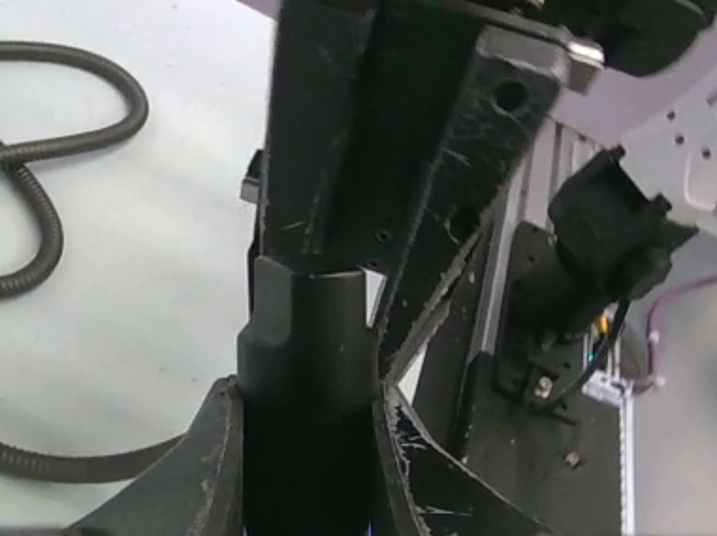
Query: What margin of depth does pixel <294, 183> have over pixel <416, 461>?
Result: Approximately 8.2 cm.
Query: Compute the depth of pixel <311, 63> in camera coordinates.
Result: Approximately 17.9 cm.
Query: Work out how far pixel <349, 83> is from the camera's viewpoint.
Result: Approximately 18.0 cm.
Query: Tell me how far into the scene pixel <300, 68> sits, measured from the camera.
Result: Approximately 18.0 cm.
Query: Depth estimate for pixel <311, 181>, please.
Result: Approximately 18.8 cm.
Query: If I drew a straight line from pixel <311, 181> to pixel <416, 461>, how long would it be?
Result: Approximately 9.8 cm.
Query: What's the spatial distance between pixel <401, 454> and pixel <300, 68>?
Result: Approximately 10.7 cm.
